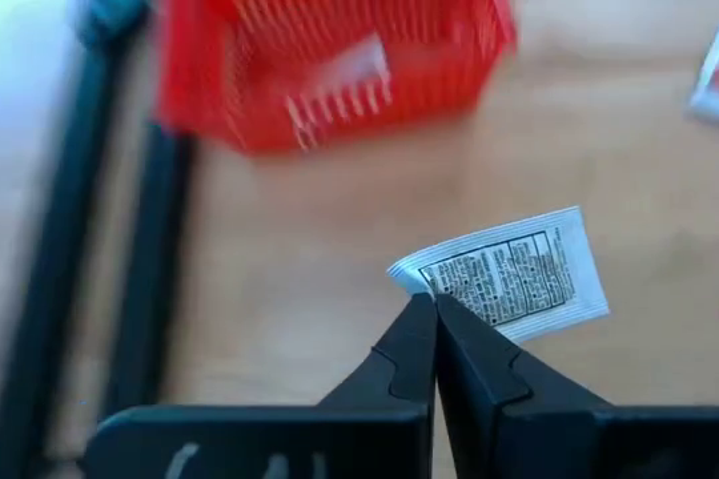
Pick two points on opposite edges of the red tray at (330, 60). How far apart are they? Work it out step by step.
Physical span ≈ 14.1 cm
Edge pixels: (161, 77), (487, 77)
Span in the image = 487 - 161 = 326 px
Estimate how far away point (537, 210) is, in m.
0.20
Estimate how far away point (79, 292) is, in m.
0.22
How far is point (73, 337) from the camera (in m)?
0.21
